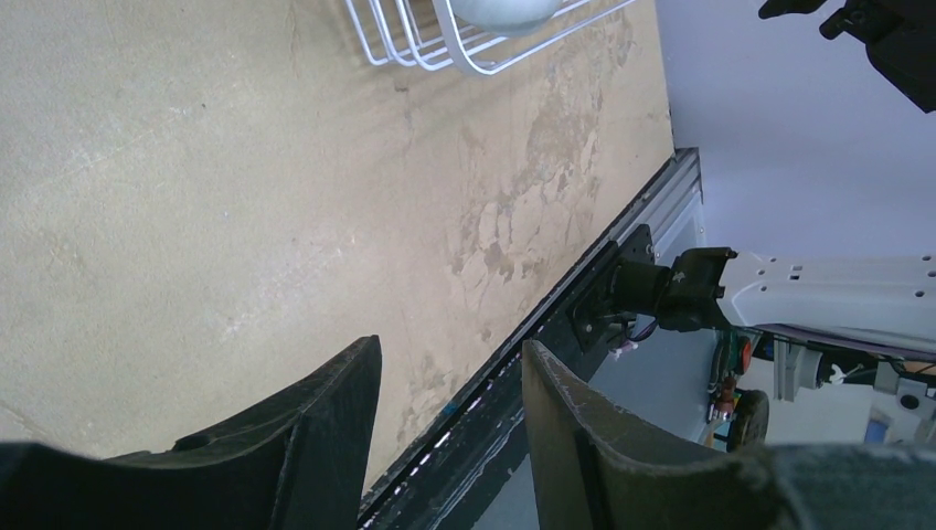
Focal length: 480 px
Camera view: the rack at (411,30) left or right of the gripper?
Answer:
left
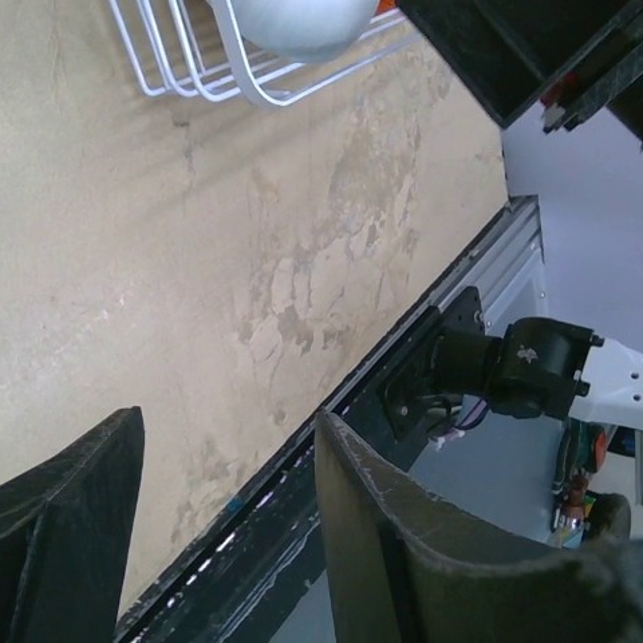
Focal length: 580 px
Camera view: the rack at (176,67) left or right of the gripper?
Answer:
left
